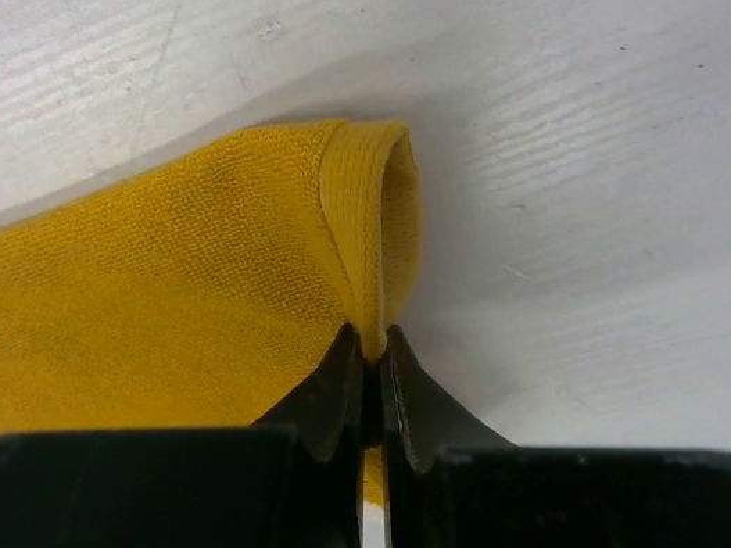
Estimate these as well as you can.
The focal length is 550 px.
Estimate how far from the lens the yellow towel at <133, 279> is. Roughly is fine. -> Approximately 15 cm
